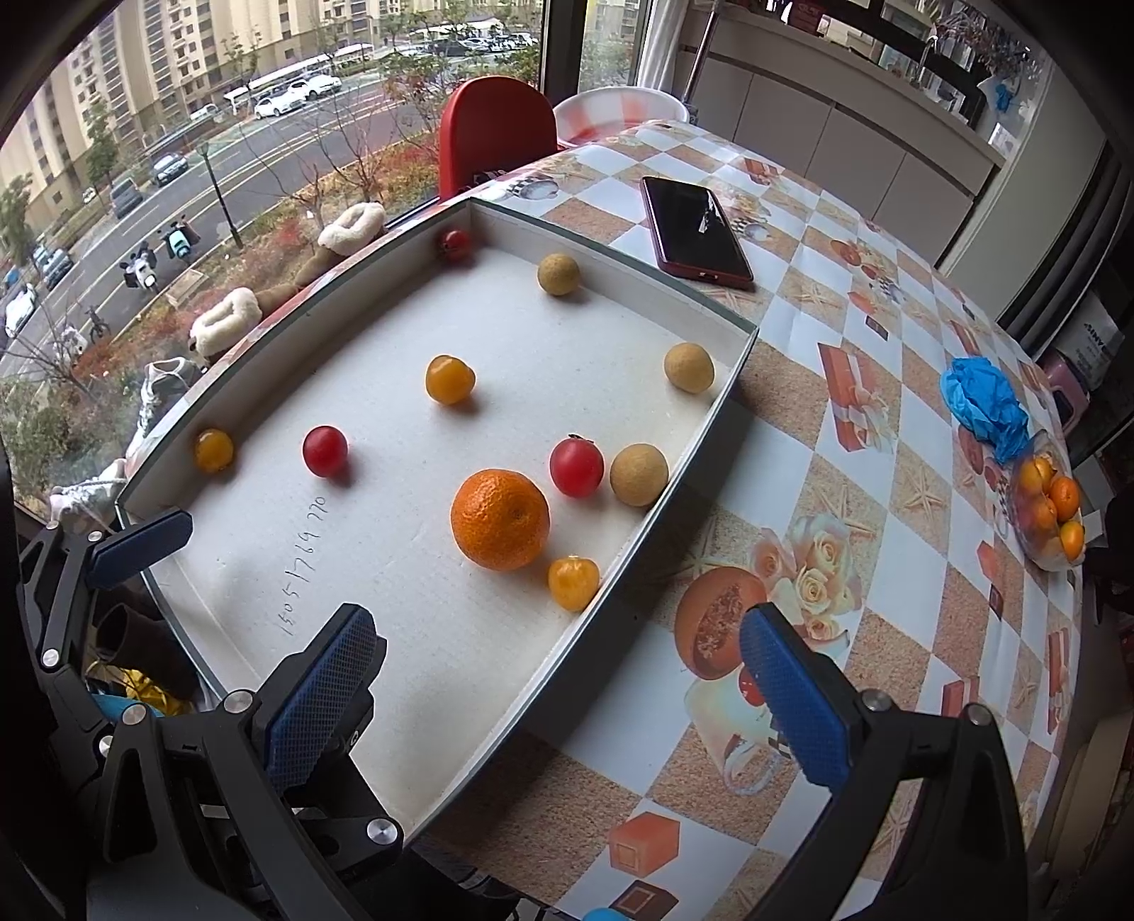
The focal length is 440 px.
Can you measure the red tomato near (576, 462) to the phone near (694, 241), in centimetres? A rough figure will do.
Around 24 cm.
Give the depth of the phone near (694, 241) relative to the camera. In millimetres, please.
I'd say 293 mm.
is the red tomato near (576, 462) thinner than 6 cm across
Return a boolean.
True
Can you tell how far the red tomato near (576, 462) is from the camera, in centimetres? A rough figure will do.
I'd estimate 18 cm.
